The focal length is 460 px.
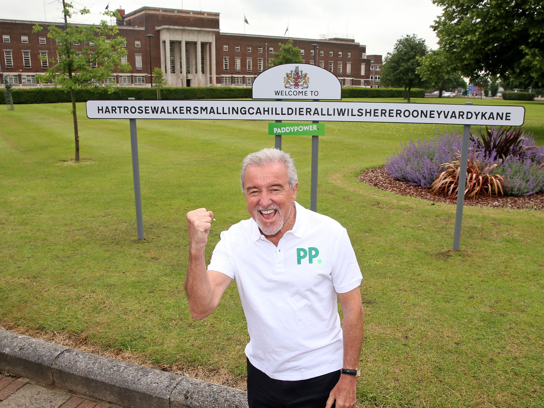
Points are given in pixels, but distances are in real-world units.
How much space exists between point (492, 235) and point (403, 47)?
6322 centimetres

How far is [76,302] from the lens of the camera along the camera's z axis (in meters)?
4.63

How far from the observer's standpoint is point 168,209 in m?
8.30

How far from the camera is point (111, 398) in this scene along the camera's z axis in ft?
11.2

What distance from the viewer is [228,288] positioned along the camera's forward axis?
5.00 m

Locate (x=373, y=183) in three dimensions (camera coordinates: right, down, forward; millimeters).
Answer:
(2271, -449, 10227)

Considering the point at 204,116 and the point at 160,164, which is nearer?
the point at 204,116

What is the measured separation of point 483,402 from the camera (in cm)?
312

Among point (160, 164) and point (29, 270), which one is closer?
point (29, 270)

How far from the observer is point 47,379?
11.8ft

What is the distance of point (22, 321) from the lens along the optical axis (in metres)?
4.24

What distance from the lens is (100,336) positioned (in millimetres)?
3994

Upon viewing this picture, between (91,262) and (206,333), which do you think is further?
(91,262)

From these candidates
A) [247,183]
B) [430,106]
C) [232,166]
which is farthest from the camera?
[232,166]

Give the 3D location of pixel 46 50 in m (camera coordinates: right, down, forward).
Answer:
(-36.60, -24.98, 74.19)

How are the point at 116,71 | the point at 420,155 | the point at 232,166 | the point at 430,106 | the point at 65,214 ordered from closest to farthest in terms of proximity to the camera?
the point at 430,106, the point at 65,214, the point at 420,155, the point at 232,166, the point at 116,71

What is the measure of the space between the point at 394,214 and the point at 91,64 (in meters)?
10.4

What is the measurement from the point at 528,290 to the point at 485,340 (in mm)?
1310

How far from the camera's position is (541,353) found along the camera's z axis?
3.69m

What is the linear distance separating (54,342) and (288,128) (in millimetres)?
3105

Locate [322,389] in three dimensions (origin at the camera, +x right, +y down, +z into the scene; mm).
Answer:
(246, 895, 2207)

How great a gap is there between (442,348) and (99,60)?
39.6 ft

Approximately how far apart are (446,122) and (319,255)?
3.73 m
